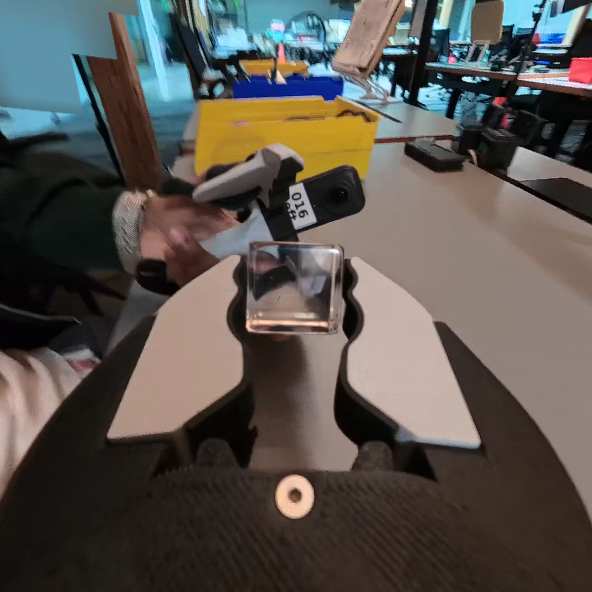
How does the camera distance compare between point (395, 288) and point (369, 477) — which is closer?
point (369, 477)

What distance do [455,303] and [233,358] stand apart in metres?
0.278

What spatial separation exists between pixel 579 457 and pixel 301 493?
0.230 m

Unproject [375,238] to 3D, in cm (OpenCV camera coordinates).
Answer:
(10.2, -7.5, 39.7)

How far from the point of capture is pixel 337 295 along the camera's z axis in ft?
0.437

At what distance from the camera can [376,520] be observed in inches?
1.98

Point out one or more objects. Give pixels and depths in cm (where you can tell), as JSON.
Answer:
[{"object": "yellow bin", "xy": [286, 133], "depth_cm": 45.2}, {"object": "clear cube", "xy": [294, 288]}, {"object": "grey table", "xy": [491, 308], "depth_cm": 29.5}, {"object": "blue bin", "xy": [286, 86], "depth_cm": 75.7}]

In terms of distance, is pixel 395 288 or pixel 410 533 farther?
pixel 395 288

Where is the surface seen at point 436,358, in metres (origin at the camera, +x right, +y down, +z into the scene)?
(0.036, 0.016, 0.082)

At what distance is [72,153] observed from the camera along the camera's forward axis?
3.131 metres

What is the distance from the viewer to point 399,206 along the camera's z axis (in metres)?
0.465

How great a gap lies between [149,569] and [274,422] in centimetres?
17.8

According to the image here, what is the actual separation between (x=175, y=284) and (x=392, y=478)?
22.8 centimetres

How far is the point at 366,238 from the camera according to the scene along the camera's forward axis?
1.305 feet

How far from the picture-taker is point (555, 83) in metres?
1.620

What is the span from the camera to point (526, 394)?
0.229 meters

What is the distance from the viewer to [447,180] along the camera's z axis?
0.541 meters
